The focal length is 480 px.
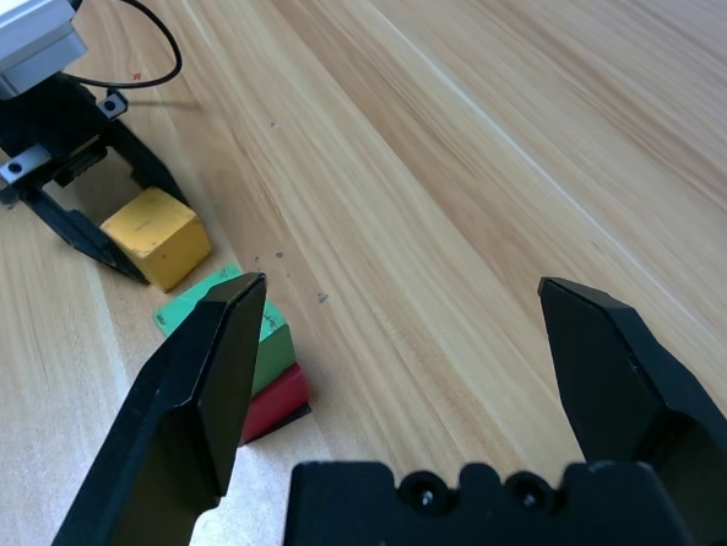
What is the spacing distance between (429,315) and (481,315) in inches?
1.19

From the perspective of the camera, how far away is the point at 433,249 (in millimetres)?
313

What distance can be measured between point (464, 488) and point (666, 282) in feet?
0.959

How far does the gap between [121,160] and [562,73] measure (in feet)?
1.195

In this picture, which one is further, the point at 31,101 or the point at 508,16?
the point at 508,16

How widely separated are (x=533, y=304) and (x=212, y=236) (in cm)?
20.8

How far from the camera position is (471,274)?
11.88 inches

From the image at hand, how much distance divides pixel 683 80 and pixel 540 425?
33.4 centimetres

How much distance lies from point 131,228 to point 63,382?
0.091 metres

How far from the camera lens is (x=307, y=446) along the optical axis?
0.792 feet

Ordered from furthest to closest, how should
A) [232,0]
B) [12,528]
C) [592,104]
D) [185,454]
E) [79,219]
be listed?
1. [232,0]
2. [592,104]
3. [79,219]
4. [12,528]
5. [185,454]

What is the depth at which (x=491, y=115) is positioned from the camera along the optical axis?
15.06 inches

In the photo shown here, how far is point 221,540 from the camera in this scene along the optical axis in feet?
0.710

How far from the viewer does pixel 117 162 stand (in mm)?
360

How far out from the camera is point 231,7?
18.72 inches

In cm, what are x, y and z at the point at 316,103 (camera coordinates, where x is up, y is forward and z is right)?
(13.9, 39.6, -3.8)

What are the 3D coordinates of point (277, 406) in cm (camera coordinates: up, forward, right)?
(-6.5, 23.7, -4.2)

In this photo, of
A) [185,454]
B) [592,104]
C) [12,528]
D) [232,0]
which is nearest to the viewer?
[185,454]

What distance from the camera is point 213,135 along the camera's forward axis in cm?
37.5

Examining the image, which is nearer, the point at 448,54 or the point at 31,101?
the point at 31,101

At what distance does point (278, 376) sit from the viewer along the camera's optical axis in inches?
9.02

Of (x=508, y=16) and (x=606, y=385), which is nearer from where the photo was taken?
(x=606, y=385)

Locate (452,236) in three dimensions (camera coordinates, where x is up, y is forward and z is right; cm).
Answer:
(2.4, 31.9, 5.9)
